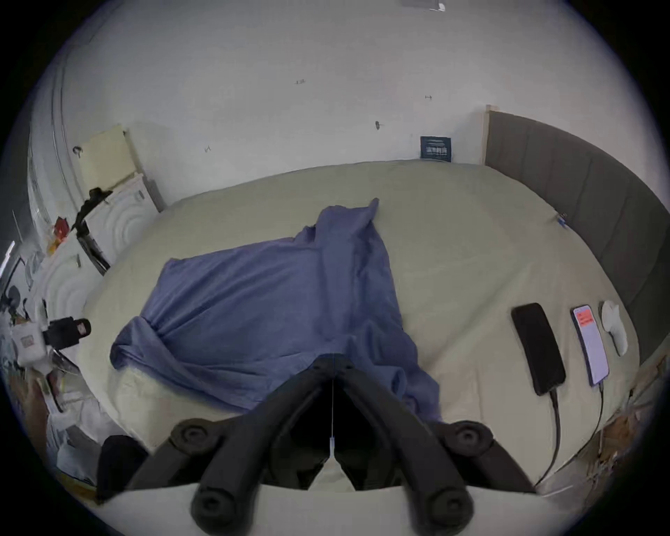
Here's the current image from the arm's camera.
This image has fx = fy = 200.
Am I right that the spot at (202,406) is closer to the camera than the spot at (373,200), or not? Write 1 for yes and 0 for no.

1

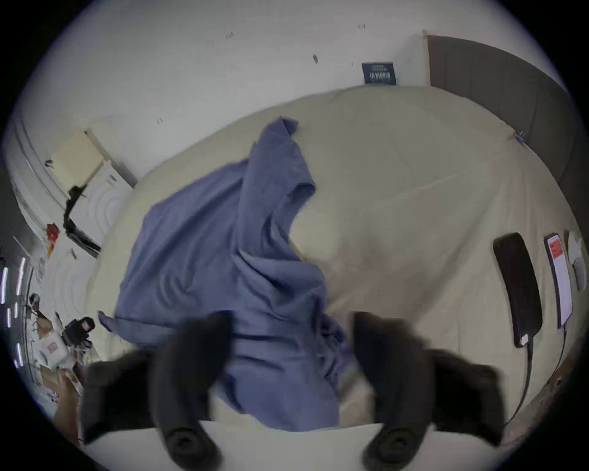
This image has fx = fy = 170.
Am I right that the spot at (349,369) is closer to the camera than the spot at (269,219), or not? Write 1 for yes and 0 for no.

1

